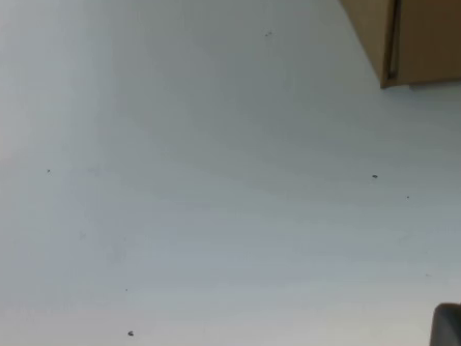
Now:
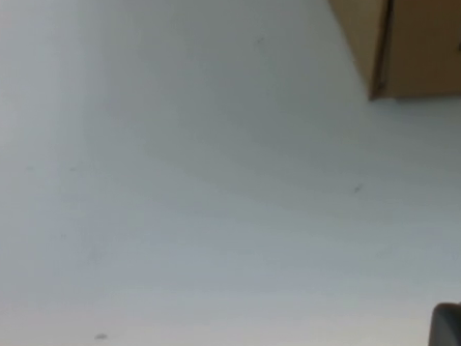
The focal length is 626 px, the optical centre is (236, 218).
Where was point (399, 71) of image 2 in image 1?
[410, 59]
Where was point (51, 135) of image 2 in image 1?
[66, 139]
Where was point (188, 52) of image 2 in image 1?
[198, 48]
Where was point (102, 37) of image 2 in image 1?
[112, 38]
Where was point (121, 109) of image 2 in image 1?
[134, 109]
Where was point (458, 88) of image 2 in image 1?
out of view
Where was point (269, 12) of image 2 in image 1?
[278, 4]
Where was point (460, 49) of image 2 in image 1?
out of view
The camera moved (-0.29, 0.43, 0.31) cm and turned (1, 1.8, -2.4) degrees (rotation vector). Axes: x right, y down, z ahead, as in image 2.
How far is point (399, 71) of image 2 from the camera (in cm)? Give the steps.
In image 1: (410, 59)
Lens distortion: small
Without the rotation = (410, 59) rotated by (-1, -1.8, 2.4) degrees = (394, 79)
Shift in y = 79 - 71 = 8 px, too small to triangulate
Depth by eye ≈ 42.4 cm
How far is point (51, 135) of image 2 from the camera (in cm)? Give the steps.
In image 1: (66, 139)
Lens distortion: small
Without the rotation = (66, 139) rotated by (-1, -1.8, 2.4) degrees = (48, 142)
Shift in y = 142 - 135 = 7 px, too small to triangulate
Depth by eye ≈ 42.5 cm
